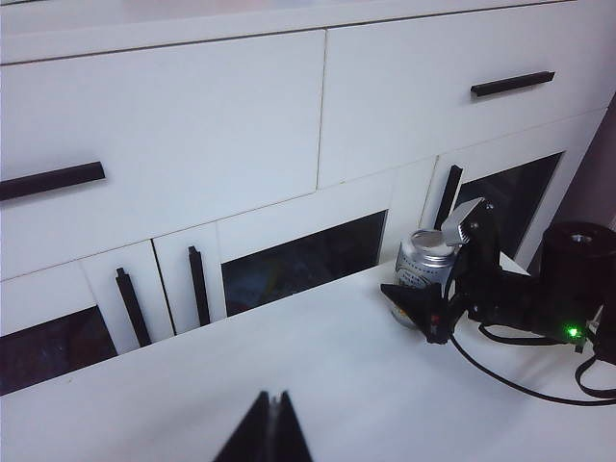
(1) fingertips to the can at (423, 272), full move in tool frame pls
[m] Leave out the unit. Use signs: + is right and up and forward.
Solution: 0.122, -0.186, 0.325
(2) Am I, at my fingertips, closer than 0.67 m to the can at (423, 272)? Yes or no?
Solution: Yes
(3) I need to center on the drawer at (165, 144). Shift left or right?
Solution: left
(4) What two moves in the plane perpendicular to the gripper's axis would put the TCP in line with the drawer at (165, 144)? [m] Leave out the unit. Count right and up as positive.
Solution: -0.134, -0.047
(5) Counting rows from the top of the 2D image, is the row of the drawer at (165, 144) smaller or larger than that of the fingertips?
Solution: Smaller
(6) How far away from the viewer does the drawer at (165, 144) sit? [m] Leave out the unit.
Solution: 0.406
